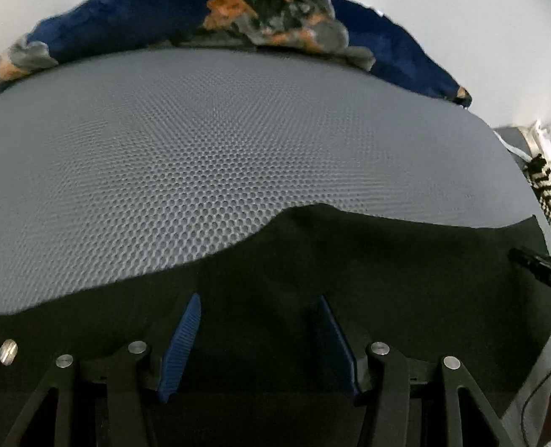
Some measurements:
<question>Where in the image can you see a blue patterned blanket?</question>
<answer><215, 21></answer>
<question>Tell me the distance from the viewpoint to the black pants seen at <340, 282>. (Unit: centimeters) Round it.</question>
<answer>Roughly 14 centimeters.</answer>
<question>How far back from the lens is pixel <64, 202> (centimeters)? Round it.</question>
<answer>Its depth is about 15 centimeters.</answer>
